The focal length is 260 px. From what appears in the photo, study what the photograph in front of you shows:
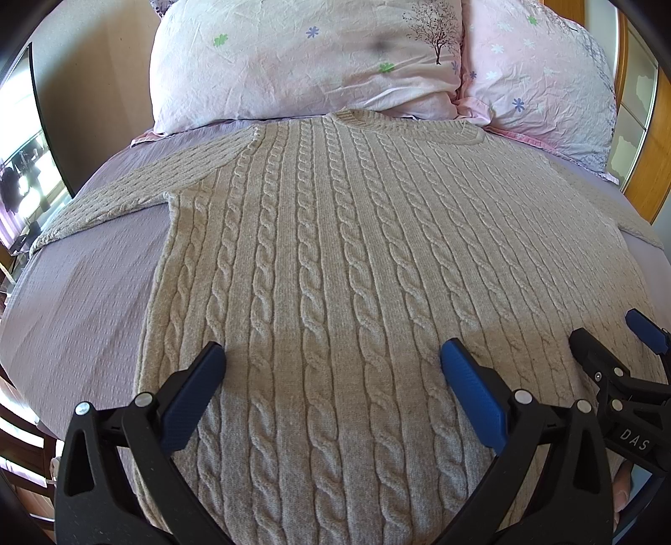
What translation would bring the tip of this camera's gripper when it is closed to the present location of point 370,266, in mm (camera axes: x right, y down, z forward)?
(20, -39, 10)

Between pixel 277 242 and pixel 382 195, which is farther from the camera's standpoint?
pixel 382 195

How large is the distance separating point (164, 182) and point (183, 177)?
26 mm

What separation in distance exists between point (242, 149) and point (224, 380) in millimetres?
226

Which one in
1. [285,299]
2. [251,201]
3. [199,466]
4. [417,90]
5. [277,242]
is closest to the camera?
[199,466]

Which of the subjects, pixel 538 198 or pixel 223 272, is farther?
pixel 538 198

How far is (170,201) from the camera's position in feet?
0.577

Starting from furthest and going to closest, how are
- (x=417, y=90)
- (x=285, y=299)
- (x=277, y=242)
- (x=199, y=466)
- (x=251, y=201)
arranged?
(x=417, y=90) → (x=251, y=201) → (x=277, y=242) → (x=285, y=299) → (x=199, y=466)

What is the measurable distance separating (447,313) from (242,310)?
10.4cm

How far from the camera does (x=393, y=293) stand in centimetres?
12.9

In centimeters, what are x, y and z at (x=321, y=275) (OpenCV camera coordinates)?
(-0.7, 0.1, 13.7)

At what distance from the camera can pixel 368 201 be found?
17.8 centimetres

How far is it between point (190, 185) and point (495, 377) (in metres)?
0.252

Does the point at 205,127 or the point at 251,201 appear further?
the point at 205,127

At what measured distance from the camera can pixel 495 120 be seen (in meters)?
0.311

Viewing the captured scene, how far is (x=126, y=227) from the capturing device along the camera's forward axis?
0.592ft

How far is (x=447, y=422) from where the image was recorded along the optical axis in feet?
0.290

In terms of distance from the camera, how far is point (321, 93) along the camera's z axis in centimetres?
29.0

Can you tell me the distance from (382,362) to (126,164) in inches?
17.69

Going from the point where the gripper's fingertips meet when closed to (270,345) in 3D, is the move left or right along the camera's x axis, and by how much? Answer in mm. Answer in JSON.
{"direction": "left", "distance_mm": 29}

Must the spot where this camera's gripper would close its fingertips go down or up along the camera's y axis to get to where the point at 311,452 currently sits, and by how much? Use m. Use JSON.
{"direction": "down", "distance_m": 0.036}

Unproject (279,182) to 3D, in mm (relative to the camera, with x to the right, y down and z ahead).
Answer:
(-45, -75, 198)

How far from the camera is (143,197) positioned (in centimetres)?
18.6

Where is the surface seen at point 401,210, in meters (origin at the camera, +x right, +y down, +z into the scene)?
(0.047, -0.044, 0.172)

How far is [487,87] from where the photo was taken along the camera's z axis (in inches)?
10.89

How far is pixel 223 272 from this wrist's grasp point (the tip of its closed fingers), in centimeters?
7.3

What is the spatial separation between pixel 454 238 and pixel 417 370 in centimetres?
9.2
